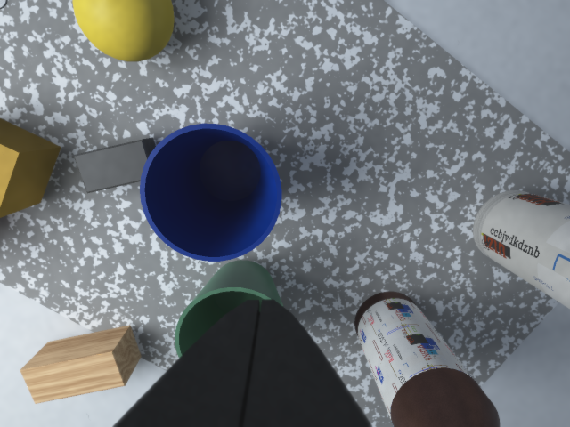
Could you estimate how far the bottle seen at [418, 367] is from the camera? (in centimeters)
25.9cm.
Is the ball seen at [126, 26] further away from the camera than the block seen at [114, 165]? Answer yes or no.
No.
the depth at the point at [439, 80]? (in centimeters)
31.9cm.
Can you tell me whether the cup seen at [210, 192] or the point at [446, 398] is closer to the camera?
The point at [446, 398].
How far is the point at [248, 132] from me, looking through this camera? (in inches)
12.7in.
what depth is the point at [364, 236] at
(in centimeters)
35.2cm.
